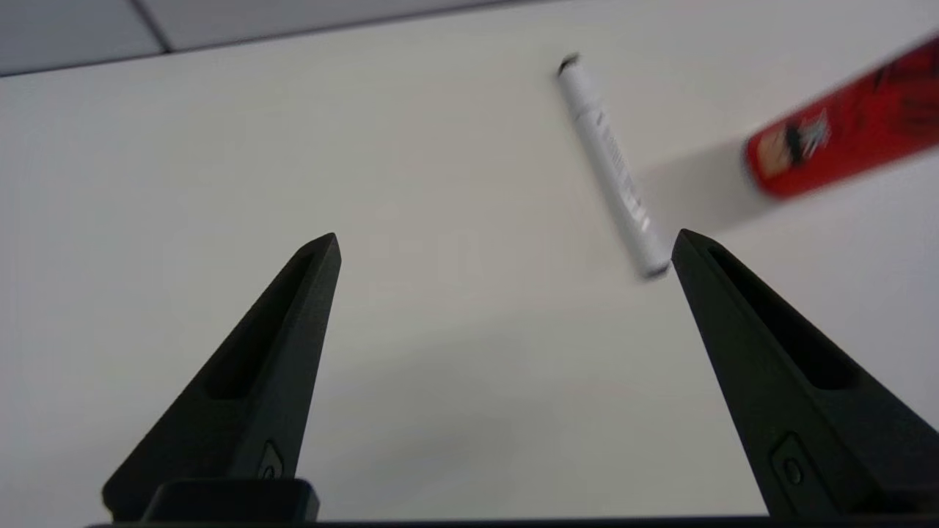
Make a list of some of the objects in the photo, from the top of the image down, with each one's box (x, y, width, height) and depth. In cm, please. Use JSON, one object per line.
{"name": "red can", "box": [745, 35, 194, 162], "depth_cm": 24.5}
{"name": "white marker pen", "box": [558, 54, 112, 223], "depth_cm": 32.5}

